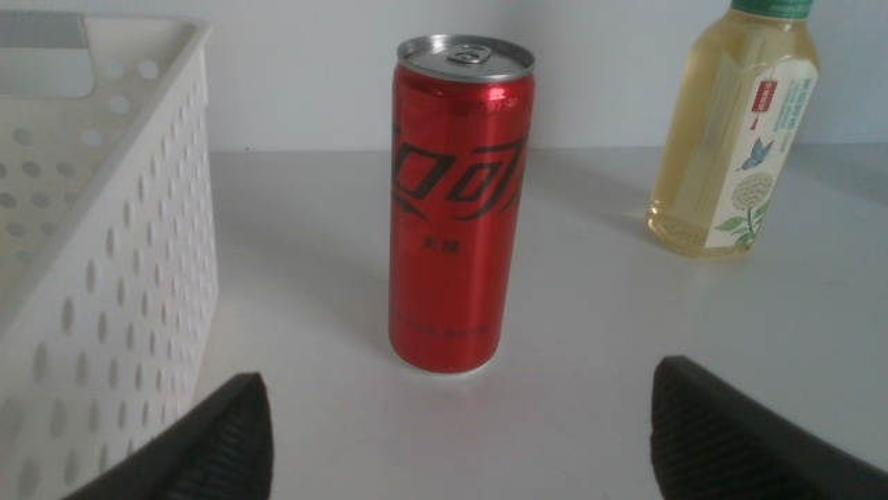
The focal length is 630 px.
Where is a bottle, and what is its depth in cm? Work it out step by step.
Pixel: (754, 63)
Edges: (678, 104), (791, 141)
Apparent size = √((791 − 678)² + (141 − 104)²) = 119 px
Real size ≈ 7.0 cm
Depth = focal length × real size / apparent size = 630 × 7.0 / 119 = 37.1 cm
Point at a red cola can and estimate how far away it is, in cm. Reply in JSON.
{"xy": [464, 77], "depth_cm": 22.1}
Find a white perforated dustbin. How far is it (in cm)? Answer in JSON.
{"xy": [108, 286], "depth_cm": 16.7}
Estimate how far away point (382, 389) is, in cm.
30.2
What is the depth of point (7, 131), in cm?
29.2
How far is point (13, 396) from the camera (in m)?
0.118
